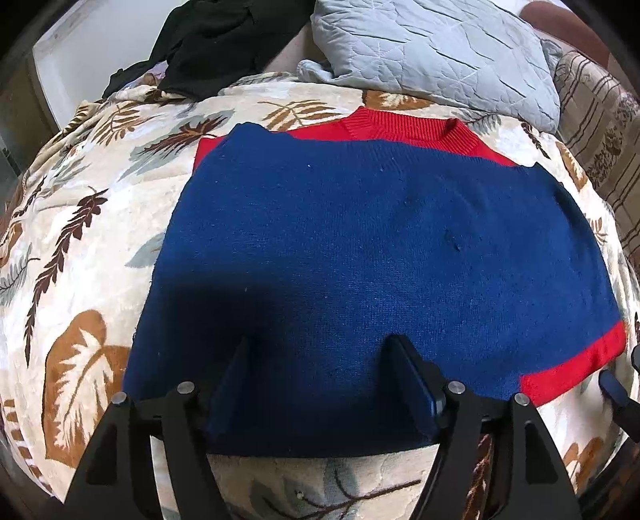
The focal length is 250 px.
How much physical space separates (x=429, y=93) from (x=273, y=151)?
290 millimetres

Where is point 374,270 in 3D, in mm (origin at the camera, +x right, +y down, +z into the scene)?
(27, -2, 118)

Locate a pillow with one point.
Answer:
(432, 52)

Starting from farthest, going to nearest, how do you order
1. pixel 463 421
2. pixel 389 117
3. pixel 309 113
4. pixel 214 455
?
pixel 309 113 > pixel 389 117 > pixel 214 455 > pixel 463 421

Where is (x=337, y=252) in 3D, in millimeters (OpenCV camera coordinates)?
(9, -11, 123)

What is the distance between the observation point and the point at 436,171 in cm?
16.7

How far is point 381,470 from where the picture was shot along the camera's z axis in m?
0.089

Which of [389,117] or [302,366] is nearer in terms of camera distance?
[302,366]

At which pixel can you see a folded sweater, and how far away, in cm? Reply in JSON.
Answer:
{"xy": [380, 248], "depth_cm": 12.4}

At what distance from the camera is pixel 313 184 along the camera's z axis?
0.149 m

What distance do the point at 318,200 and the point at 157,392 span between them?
140mm

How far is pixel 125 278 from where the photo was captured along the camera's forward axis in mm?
136

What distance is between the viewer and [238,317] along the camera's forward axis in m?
0.108

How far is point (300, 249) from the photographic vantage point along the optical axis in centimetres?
12.4

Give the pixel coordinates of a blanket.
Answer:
(80, 248)

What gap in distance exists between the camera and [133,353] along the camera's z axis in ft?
0.316

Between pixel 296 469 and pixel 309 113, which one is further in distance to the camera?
pixel 309 113

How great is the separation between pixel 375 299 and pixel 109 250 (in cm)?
20.5

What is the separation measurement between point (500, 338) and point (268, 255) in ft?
0.433

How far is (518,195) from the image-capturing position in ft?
0.529
